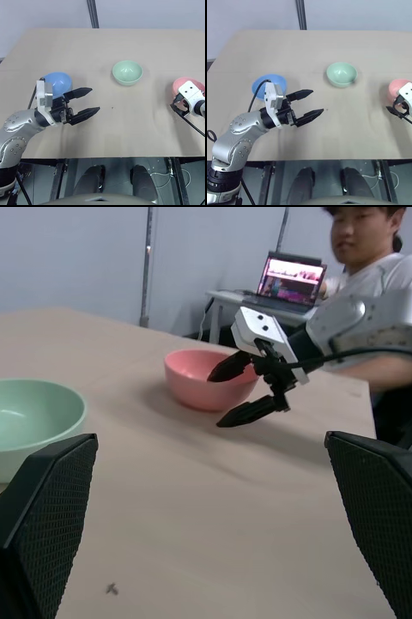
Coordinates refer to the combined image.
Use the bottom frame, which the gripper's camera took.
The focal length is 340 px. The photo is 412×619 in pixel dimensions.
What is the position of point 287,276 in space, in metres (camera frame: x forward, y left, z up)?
(1.561, -0.366, 0.623)

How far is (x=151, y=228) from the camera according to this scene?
1266 mm

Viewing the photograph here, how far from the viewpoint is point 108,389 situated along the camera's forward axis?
48.1cm

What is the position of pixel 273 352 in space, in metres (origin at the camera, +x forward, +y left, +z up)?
(0.359, -0.070, 0.063)

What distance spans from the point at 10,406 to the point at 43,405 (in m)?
0.03

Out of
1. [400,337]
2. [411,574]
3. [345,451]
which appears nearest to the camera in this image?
[411,574]

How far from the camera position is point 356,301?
1.173ft

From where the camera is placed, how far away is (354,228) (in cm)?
90.1

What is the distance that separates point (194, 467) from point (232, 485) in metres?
0.04

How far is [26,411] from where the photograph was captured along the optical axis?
0.35 meters

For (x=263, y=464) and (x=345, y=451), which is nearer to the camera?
(x=345, y=451)

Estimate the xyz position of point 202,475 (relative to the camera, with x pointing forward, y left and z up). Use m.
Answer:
(0.338, 0.004, -0.062)

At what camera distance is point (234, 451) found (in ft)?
1.26

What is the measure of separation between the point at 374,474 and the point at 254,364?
0.31 meters

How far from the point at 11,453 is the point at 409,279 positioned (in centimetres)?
97.2

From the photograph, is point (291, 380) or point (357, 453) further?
point (291, 380)

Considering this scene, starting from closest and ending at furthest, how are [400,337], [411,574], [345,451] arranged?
[411,574] → [345,451] → [400,337]

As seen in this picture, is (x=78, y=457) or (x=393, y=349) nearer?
(x=78, y=457)

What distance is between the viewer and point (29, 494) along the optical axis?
2.44 inches

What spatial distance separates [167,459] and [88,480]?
0.852 ft

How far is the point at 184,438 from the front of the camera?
39.2cm

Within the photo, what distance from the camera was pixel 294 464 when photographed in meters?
0.38

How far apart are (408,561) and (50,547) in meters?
0.07
